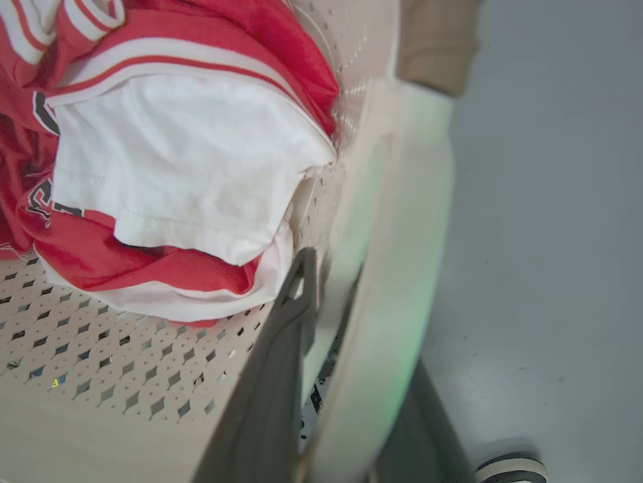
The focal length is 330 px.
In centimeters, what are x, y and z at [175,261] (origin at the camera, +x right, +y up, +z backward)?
(-7.8, -1.0, -17.7)

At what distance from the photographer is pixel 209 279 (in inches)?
7.05

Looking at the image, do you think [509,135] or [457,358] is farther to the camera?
[457,358]

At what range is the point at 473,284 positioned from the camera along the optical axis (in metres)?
0.457

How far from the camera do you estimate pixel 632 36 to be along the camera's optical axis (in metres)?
0.349

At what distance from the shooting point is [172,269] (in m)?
0.176

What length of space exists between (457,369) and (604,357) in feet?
0.708

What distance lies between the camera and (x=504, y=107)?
1.268 ft

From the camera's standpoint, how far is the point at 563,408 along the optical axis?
509 mm

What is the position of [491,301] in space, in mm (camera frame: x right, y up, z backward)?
(242, -85, -463)

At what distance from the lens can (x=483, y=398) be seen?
519 millimetres

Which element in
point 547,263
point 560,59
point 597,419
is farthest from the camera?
point 597,419

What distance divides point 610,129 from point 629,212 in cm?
11.0

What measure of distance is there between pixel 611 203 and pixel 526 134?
145 millimetres

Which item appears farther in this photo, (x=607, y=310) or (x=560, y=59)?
(x=607, y=310)

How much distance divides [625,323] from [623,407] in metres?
0.163

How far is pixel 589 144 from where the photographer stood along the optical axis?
38.6 centimetres

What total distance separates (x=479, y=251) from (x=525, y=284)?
0.083 meters

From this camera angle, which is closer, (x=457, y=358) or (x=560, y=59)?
(x=560, y=59)

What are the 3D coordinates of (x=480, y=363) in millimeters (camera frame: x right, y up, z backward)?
(243, -187, -498)

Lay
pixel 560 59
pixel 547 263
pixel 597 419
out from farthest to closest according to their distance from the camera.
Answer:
1. pixel 597 419
2. pixel 547 263
3. pixel 560 59

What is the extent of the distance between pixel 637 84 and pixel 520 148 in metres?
0.150

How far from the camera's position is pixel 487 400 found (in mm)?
519
